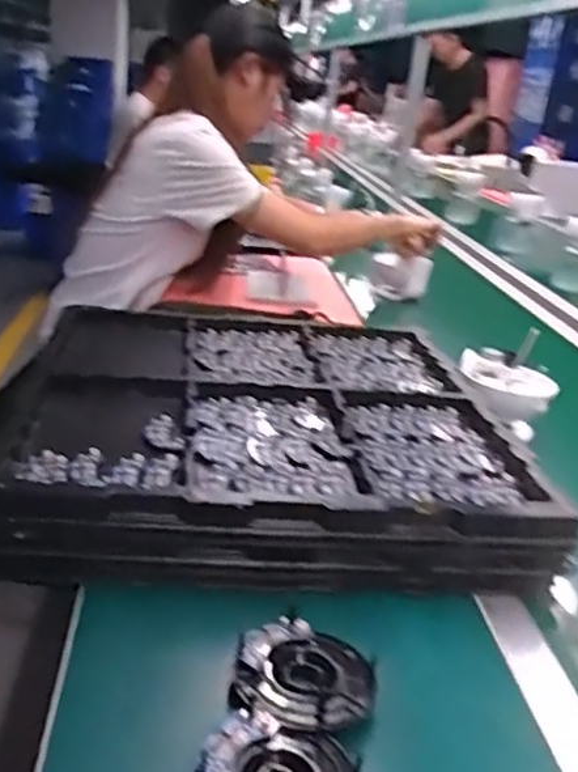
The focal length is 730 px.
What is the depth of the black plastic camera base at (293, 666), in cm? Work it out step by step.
Edges: (230, 682), (376, 681)
Real span: about 10.7 cm
Apparent span = sqrt((376 - 230)^2 + (682 - 681)^2) = 146 px
Distance = focal length * real span / apparent span = 730 * 10.7 / 146 = 53.5 cm
